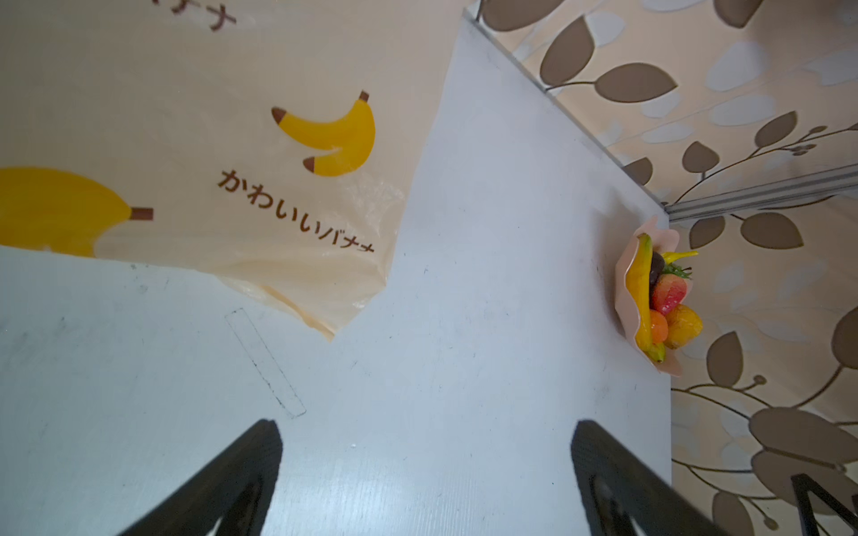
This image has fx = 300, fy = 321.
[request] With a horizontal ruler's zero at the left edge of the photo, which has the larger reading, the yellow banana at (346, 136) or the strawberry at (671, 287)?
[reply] the strawberry
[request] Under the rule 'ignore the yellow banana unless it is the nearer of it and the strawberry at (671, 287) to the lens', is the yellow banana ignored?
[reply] no
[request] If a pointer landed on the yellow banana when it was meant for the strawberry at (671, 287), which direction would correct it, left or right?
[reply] right
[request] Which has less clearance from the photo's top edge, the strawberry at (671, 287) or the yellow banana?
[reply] the yellow banana
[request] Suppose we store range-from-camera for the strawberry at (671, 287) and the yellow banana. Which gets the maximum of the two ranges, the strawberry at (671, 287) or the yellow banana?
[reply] the strawberry
